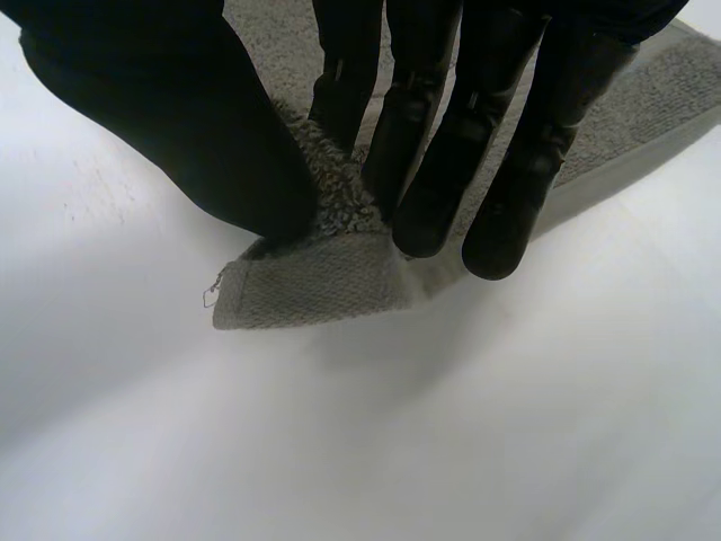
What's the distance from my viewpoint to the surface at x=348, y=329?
The depth is 231 millimetres.
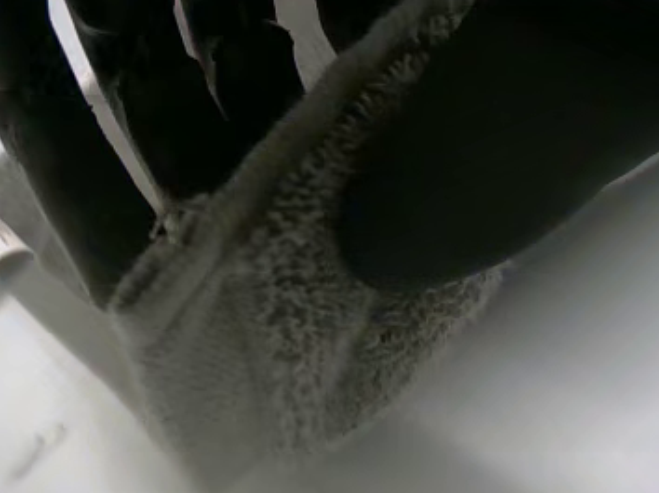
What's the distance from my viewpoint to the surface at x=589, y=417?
The depth is 229 millimetres.
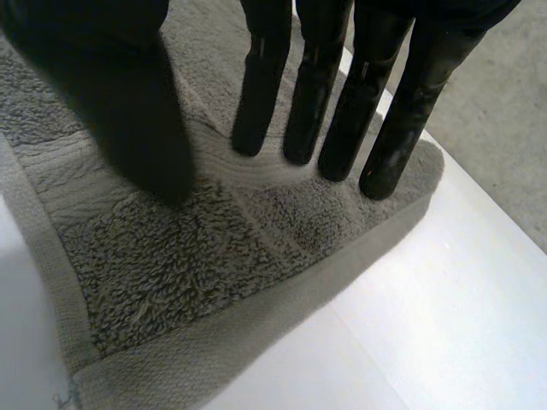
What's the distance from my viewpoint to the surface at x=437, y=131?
The depth is 609 millimetres.
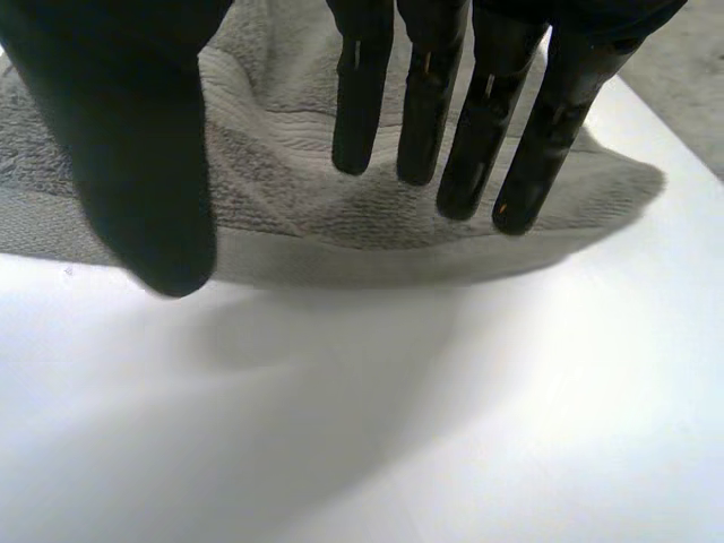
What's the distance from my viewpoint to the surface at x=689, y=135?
The depth is 510 millimetres.
